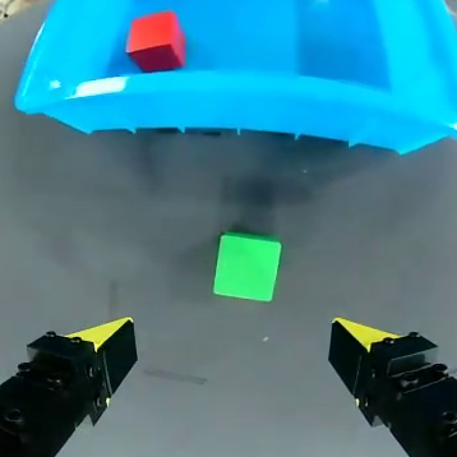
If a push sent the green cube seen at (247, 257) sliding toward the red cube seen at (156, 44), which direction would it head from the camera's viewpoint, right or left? Left.
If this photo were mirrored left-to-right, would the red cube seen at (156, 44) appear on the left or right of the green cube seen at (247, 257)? Right.
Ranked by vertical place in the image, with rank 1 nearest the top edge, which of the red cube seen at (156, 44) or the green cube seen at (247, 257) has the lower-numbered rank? The red cube.
